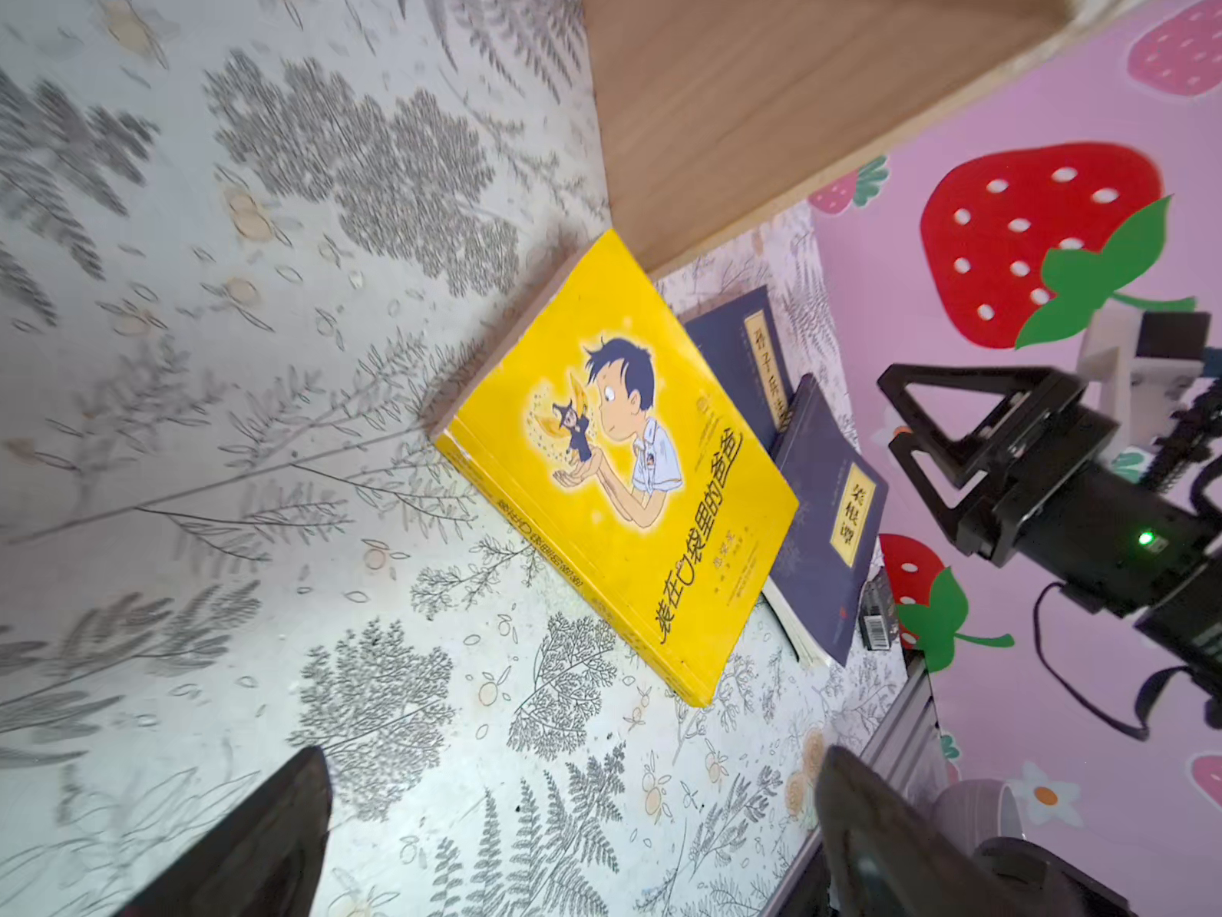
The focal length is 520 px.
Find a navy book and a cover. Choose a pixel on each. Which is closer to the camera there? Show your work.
Navy book: at (820, 573), depth ≈ 39.4 cm
Cover: at (595, 428), depth ≈ 25.9 cm
Depths: 25.9 < 39.4
Closer to the camera: cover
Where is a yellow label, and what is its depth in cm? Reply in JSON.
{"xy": [856, 502], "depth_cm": 44.7}
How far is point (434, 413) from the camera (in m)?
0.221
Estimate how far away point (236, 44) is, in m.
0.187
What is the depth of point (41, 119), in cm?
14.9
